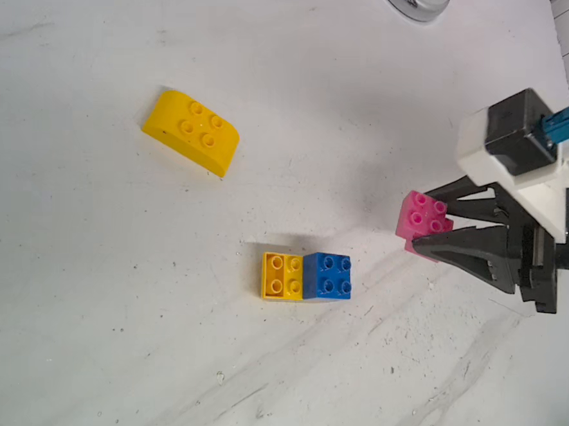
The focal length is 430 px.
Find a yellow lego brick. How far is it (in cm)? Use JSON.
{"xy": [184, 124], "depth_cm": 29.9}
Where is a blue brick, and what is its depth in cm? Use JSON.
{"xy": [326, 269], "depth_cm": 32.1}
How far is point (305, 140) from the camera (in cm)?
38.8
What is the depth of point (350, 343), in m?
0.369
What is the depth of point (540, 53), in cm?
76.4
